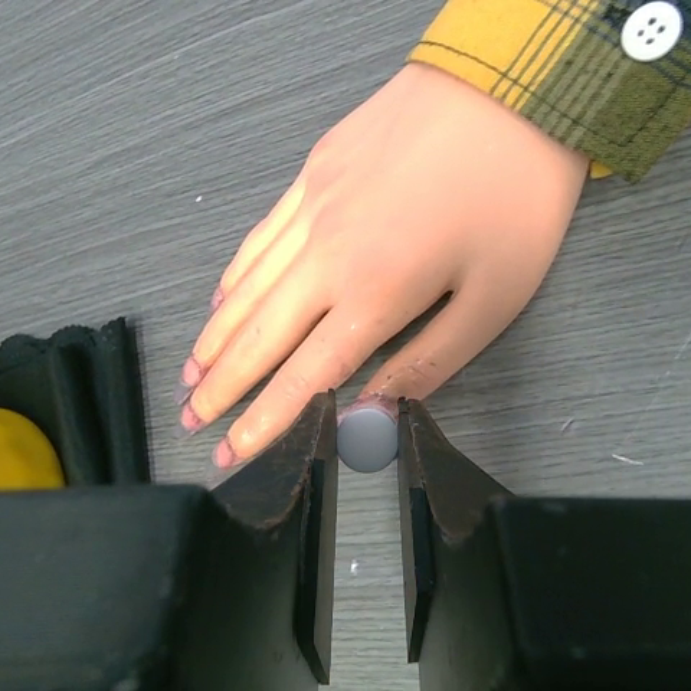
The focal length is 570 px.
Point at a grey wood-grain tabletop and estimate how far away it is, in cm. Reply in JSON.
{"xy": [94, 144], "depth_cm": 24.7}
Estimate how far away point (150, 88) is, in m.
0.24
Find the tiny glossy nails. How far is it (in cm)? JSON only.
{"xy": [189, 386], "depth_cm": 21.1}
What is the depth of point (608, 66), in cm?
13.4
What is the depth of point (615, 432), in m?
0.17
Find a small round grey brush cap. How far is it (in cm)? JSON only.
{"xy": [367, 439], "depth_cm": 12.6}
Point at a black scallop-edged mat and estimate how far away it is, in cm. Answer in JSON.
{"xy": [51, 390], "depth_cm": 21.8}
